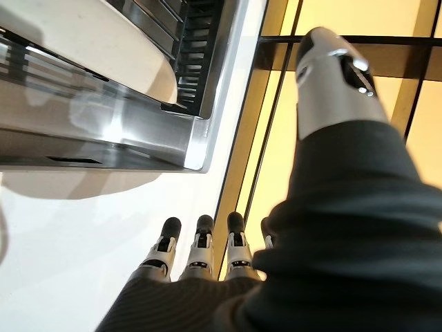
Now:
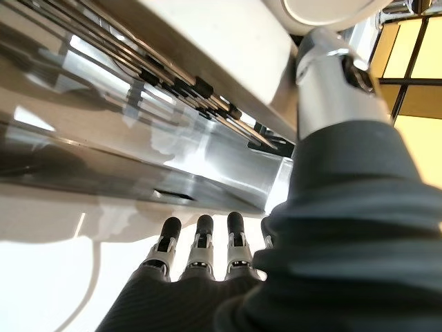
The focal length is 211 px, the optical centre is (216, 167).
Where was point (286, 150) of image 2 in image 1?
[194, 109]
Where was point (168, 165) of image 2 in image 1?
[81, 135]
